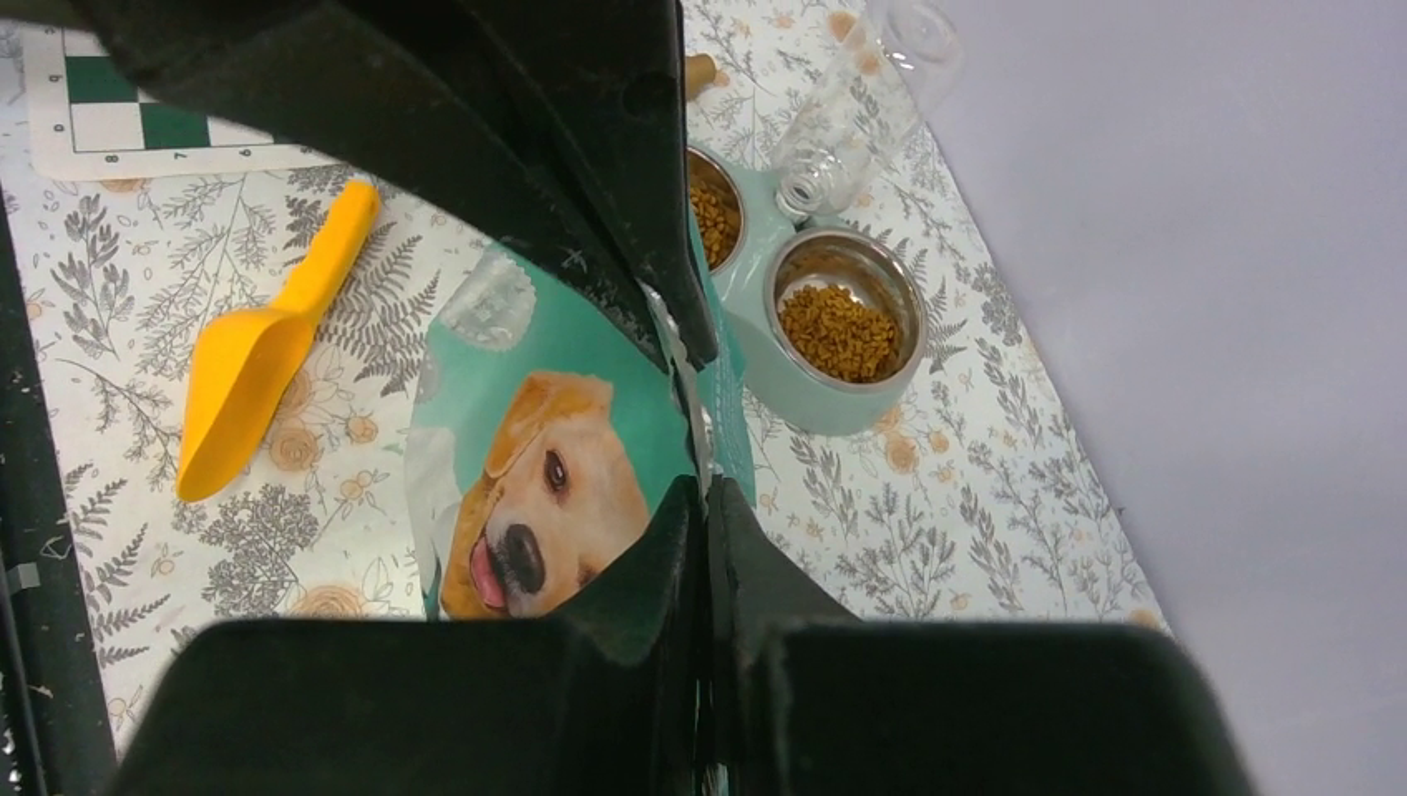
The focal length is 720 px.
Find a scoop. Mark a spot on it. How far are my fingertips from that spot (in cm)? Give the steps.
Where the fingertips would meet: at (706, 494), depth ≈ 14.9 cm
Scoop: at (256, 340), depth ≈ 39.7 cm
Forward = object depth - fingertip depth = 39.7 - 14.9 = 24.8 cm
Right of the fingertips ≈ -25.3 cm
Down from the fingertips ≈ -5.5 cm
Total distance = √(forward² + right² + down²) = √(24.8² + (-25.3)² + (-5.5)²) = 35.9 cm
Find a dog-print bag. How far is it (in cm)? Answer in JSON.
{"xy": [545, 446], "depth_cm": 21.8}
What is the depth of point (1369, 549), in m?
0.459
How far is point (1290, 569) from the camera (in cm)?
50.6
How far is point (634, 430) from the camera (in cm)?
19.1
